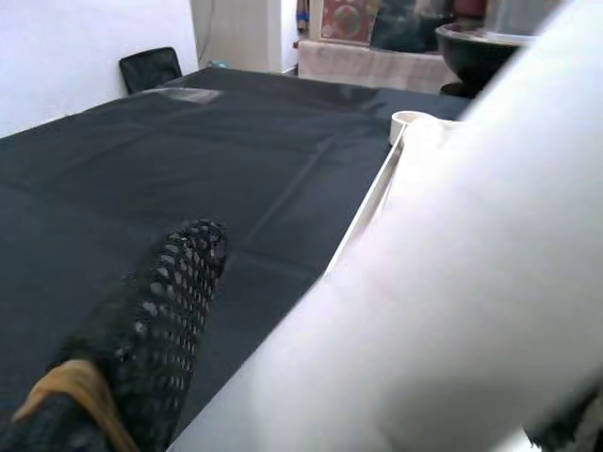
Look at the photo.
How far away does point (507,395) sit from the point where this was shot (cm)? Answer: 6.4
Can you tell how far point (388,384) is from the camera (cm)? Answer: 6.5
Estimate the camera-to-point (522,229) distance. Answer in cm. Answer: 6.6
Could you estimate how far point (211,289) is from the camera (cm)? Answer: 8.2
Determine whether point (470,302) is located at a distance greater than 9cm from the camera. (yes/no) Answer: no
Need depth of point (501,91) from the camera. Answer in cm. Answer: 8.3
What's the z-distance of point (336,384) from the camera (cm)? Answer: 6.6
